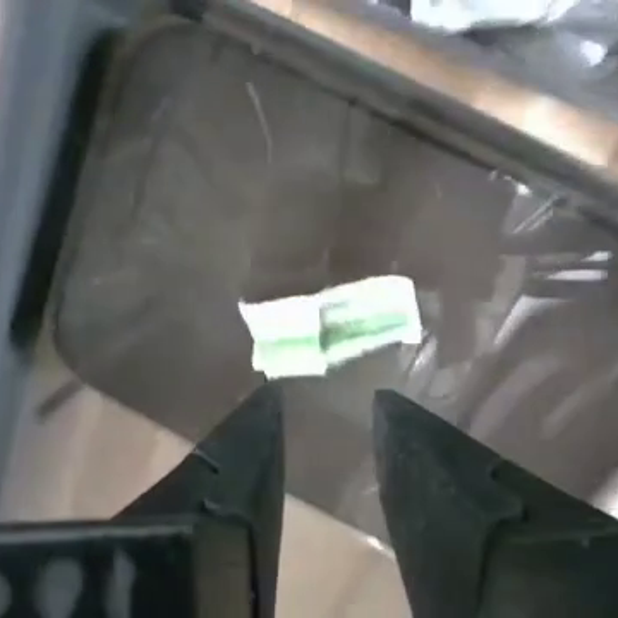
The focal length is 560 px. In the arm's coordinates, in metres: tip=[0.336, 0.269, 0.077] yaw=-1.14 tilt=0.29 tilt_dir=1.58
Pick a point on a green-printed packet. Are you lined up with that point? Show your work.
Green-printed packet: at (332, 327)
Where the gripper would land: (365, 346)
Offset right in the picture: about -0.009 m
Offset up in the picture: about 0.005 m
Picture right, in the arm's axes = (cos(yaw), sin(yaw)) = (cos(-1.14), sin(-1.14)) = (0.418, -0.909)
Picture up, in the arm's axes = (-sin(yaw), cos(yaw)) = (0.909, 0.418)
Move = offset right * picture right + offset up * picture up = -0.009 * (0.418, -0.909) + 0.005 * (0.909, 0.418) = (0.001, 0.010) m
Target = tip + move = (0.336, 0.269) + (0.001, 0.010) = (0.337, 0.279) m
Distance to move = sqrt(0.001^2 + 0.010^2) = 0.010 m
Lined up (within 0.02 m)? 0.010 < 0.02, so yes
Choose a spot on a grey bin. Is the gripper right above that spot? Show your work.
Grey bin: at (158, 224)
Where the gripper would land: (365, 346)
Offset right in the picture: about -0.063 m
Offset up in the picture: about 0.032 m
Picture right, in the arm's axes = (cos(yaw), sin(yaw)) = (cos(-1.14), sin(-1.14)) = (0.418, -0.909)
Picture up, in the arm's axes = (-sin(yaw), cos(yaw)) = (0.909, 0.418)
Move = offset right * picture right + offset up * picture up = -0.063 * (0.418, -0.909) + 0.032 * (0.909, 0.418) = (0.003, 0.071) m
Target = tip + move = (0.336, 0.269) + (0.003, 0.071) = (0.339, 0.340) m
Distance to move = sqrt(0.003^2 + 0.071^2) = 0.071 m
Lined up (within 0.02 m)? 0.071 >= 0.02, so no
